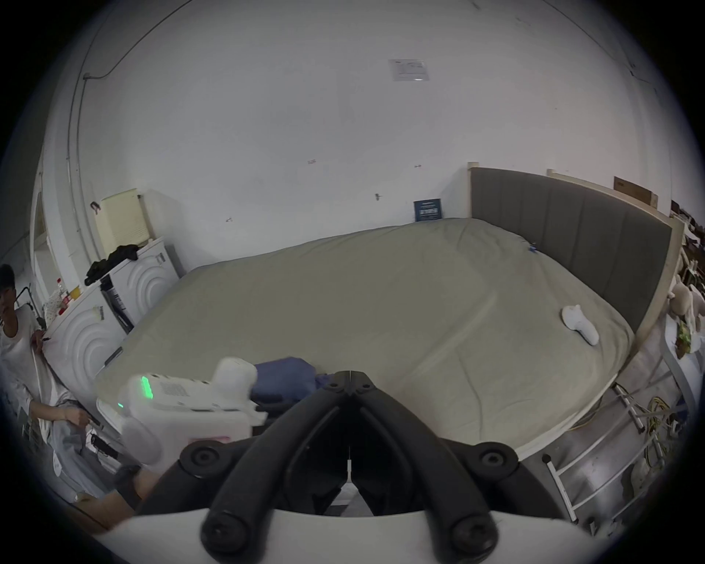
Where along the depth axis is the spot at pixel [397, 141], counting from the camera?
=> In this image, the depth of the spot at pixel [397, 141] is roughly 1006 mm.
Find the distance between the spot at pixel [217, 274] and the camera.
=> The spot at pixel [217, 274] appears at a camera distance of 1063 mm.
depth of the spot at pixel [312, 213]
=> From the viewpoint of this photo, the spot at pixel [312, 213] is 1215 mm away.
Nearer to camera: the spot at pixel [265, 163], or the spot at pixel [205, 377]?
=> Of the two, the spot at pixel [265, 163] and the spot at pixel [205, 377], the one nearest the camera is the spot at pixel [205, 377].
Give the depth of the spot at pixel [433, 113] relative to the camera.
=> The range from the camera to the spot at pixel [433, 113] is 904 mm.
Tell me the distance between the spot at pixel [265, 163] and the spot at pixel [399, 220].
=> The Euclidean distance from the spot at pixel [265, 163] to the spot at pixel [399, 220] measures 898 mm.
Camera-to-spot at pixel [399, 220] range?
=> The camera sees the spot at pixel [399, 220] at a depth of 1250 mm.
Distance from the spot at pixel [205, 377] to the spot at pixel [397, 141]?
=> Taking depth into account, the spot at pixel [397, 141] and the spot at pixel [205, 377] are 1371 mm apart.
